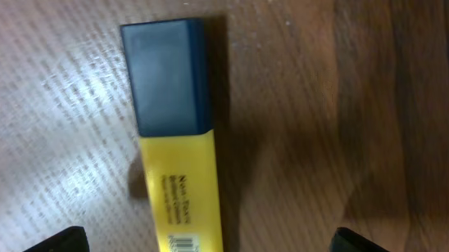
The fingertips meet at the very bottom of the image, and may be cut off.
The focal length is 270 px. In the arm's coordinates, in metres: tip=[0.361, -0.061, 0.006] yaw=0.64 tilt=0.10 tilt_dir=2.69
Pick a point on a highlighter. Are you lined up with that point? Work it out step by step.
Highlighter: pixel (165, 52)
Going straight down, the gripper lands at: (203, 237)
Offset right in the image ≈ -0.011 m
Offset up in the image ≈ 0.064 m
Image right, in the arm's axes = (cos(yaw), sin(yaw)) = (cos(0.64), sin(0.64)) = (0.802, 0.597)
Image up, in the arm's axes = (-sin(yaw), cos(yaw)) = (-0.597, 0.802)
Move = offset right · image right + offset up · image up = -0.011 · (0.802, 0.597) + 0.064 · (-0.597, 0.802) = (-0.047, 0.045) m
Goal = tip + move = (0.361, -0.061) + (-0.047, 0.045) = (0.314, -0.016) m
Length of the move = √((-0.047)² + 0.045²) = 0.065 m
Lined up (within 0.02 m)? 0.065 ≥ 0.02, so no
